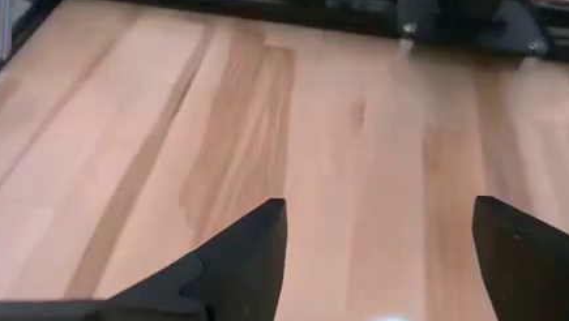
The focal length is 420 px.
The surface at <106, 213> is at a depth of 26.6 cm.
The depth of the surface at <553, 189> is 27.8 cm.
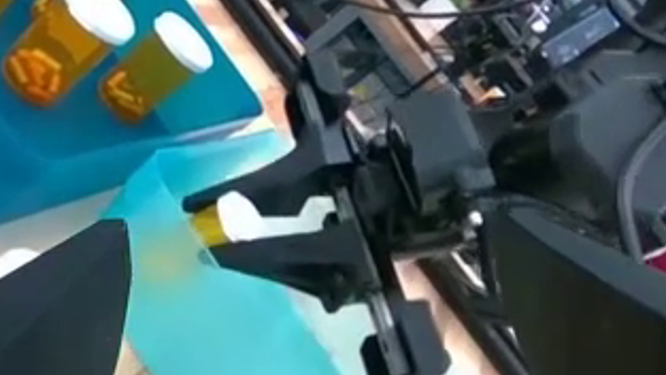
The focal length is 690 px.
The surface at <552, 186> is at a depth of 32.5 cm.
The depth of the surface at <62, 318> is 7.7 cm.
